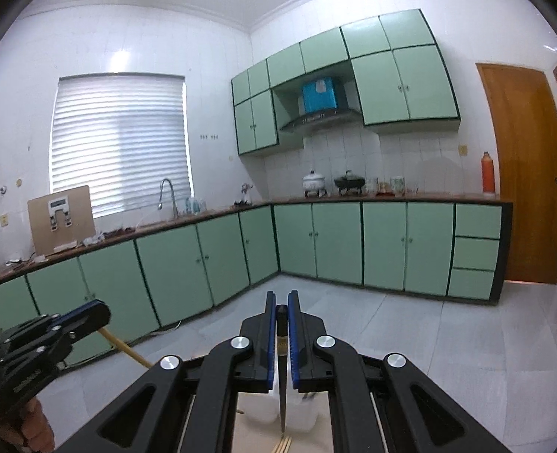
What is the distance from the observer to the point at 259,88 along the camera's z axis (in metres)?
2.224

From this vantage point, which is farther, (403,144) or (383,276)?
(403,144)

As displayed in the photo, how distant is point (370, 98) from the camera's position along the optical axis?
151.7cm

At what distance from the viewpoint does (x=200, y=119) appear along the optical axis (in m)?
2.251

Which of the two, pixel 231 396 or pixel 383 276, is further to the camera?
pixel 383 276

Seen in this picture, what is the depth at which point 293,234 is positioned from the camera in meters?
2.235

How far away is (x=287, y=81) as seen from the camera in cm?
197.0

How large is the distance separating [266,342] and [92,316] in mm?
134

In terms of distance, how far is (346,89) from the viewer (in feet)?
6.705

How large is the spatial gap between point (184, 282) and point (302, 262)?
1152 mm

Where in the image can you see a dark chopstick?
[282, 387]

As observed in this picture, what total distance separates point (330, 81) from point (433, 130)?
1071mm

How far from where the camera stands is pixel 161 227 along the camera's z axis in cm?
147.3

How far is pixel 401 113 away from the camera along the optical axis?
139.0 centimetres

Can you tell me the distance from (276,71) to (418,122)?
152.1 centimetres

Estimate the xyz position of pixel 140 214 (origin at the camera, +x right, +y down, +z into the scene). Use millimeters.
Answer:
(-1258, -125, 1815)

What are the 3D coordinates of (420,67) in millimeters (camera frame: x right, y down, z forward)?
(1060, -1221, 1161)

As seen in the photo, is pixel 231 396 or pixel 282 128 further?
pixel 282 128
